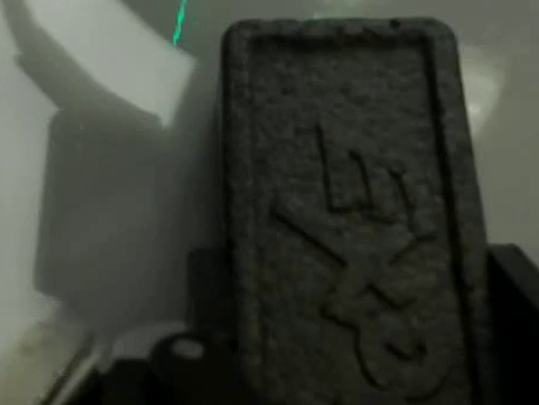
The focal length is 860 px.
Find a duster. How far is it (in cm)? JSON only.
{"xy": [352, 180], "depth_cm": 16.4}
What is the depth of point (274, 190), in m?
0.162
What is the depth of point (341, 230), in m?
0.158
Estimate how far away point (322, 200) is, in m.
0.162
